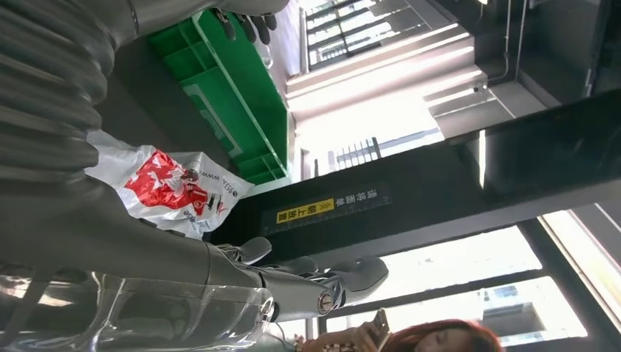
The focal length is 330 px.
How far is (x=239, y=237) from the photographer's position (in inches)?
19.32
